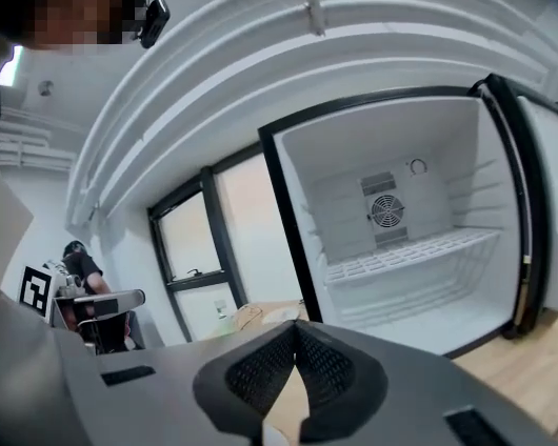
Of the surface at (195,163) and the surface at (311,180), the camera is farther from the surface at (195,163).
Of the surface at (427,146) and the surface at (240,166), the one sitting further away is the surface at (240,166).
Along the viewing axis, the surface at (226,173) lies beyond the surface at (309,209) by 98.3 centimetres.
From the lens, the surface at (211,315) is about 126.7 centimetres away.
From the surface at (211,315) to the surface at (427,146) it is 173.4 centimetres.
